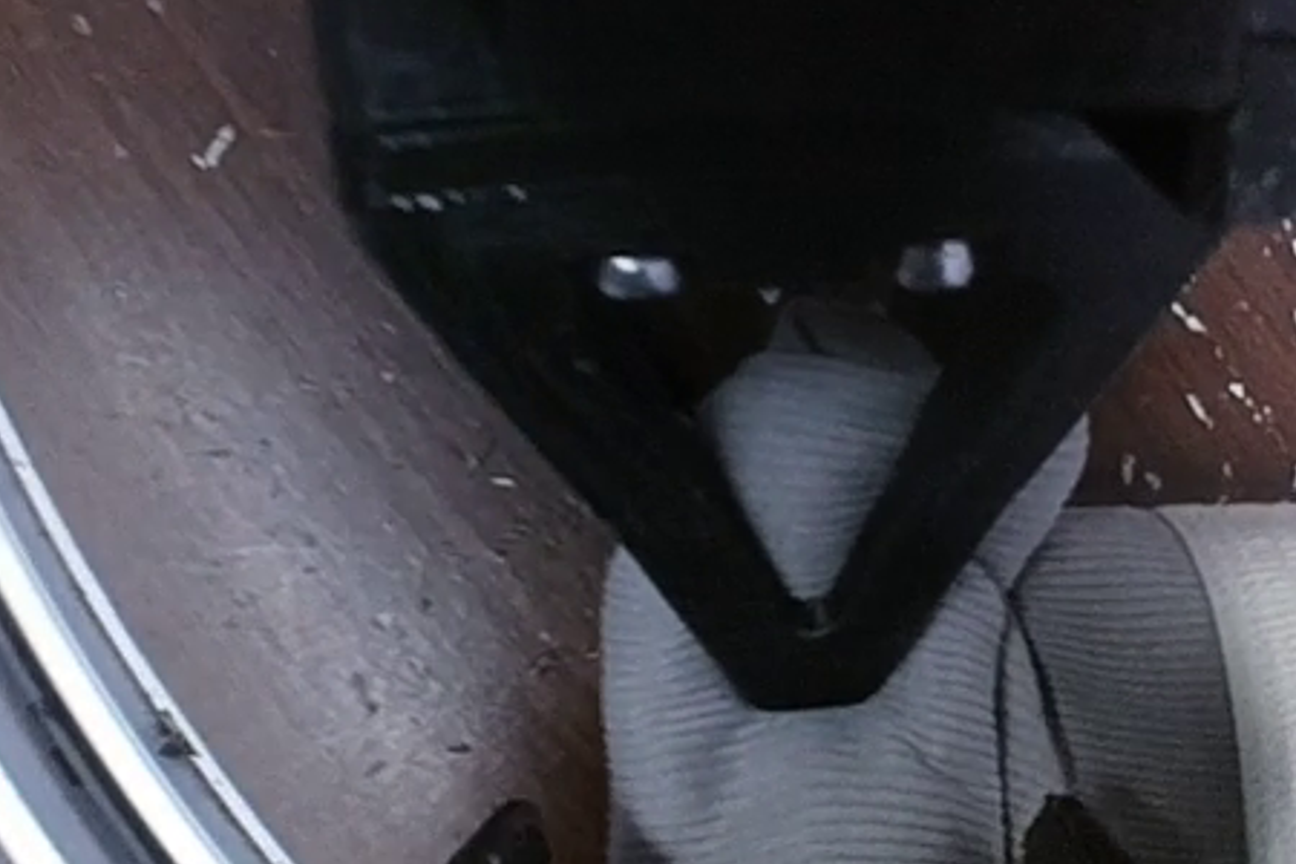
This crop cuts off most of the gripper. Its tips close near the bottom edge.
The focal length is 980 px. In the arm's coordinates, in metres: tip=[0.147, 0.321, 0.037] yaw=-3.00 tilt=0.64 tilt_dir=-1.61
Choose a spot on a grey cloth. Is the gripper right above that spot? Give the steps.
Grey cloth: pixel (819, 825)
Going straight down, the gripper lands at: (777, 829)
Gap right in the image ~ 0.004 m
Gap up in the image ~ 0.000 m
Image right, in the arm's axes = (cos(yaw), sin(yaw)) = (cos(-3.00), sin(-3.00)) = (-0.990, -0.141)
Image up, in the arm's axes = (-sin(yaw), cos(yaw)) = (0.141, -0.990)
Move = gap right * image right + gap up * image up = 0.004 * (-0.990, -0.141) + 0.000 * (0.141, -0.990) = (-0.004, -0.001) m
Target = tip + move = (0.147, 0.321) + (-0.004, -0.001) = (0.143, 0.320) m
Length of the move = sqrt((-0.004)**2 + (-0.001)**2) = 0.004 m
Lined up (within 0.02 m)? 0.004 < 0.02, so yes
